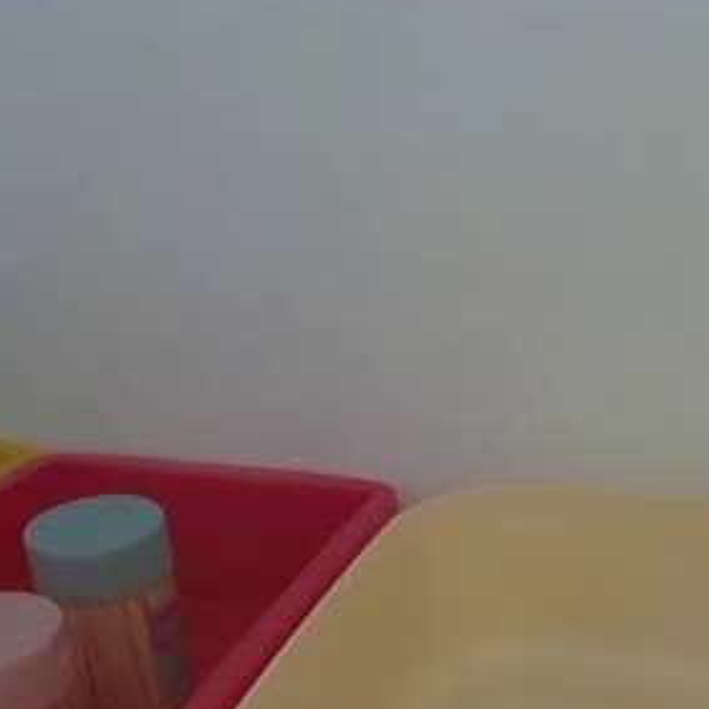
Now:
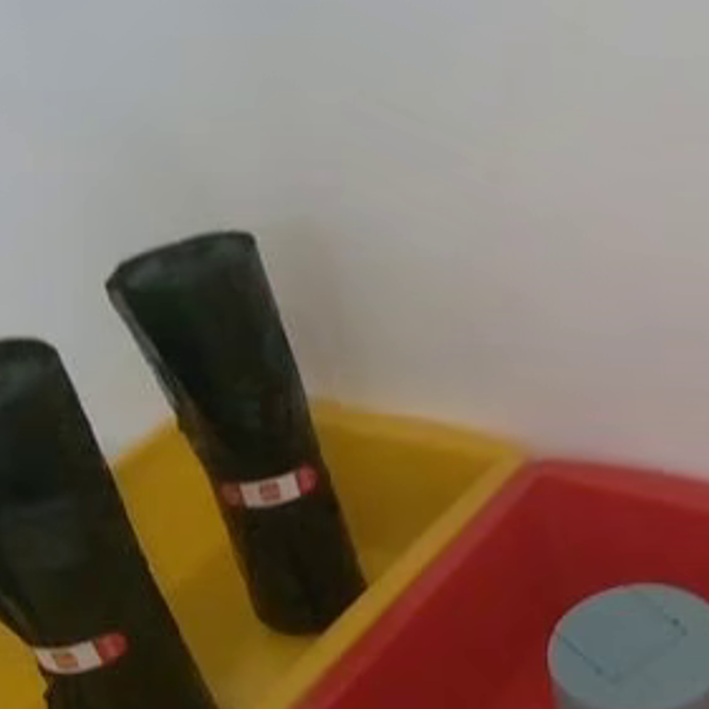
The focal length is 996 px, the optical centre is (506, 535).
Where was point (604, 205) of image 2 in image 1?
[92, 250]
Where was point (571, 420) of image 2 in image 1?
[78, 423]
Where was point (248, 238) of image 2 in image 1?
out of view
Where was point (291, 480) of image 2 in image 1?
out of view
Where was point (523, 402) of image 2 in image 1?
[39, 411]
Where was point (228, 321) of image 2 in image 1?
out of view
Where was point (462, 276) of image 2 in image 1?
out of view
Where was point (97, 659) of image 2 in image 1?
out of view
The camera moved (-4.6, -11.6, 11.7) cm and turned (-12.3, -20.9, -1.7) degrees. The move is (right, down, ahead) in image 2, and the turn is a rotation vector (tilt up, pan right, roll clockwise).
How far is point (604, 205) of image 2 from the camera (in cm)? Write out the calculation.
In image 1: (92, 250)
Lens distortion: small
With the camera's turn undone = (92, 250) rotated by (12.3, 20.9, 1.7) degrees = (472, 25)
Shift in y = 25 - 205 = -180 px
Pixels from centre = 25 - 535 = -510 px
Depth = (focal length · move down - pixels from centre · move ahead) / shift = (996 · (-11.6) - (-510) · 11.7) / (-180) = (-11553.6 - (-5967)) / (-180) = -5586.6 / (-180) = 31.0 cm
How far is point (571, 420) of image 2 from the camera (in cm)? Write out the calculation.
In image 1: (78, 423)
Lens distortion: small
With the camera's turn undone = (78, 423) rotated by (12.3, 20.9, 1.7) degrees = (462, 207)
Shift in y = 207 - 420 = -213 px
Pixels from centre = 207 - 535 = -328 px
Depth = (focal length · move down - pixels from centre · move ahead) / shift = (996 · (-11.6) - (-328) · 11.7) / (-213) = (-11553.6 - (-3837.6)) / (-213) = -7716 / (-213) = 36.2 cm
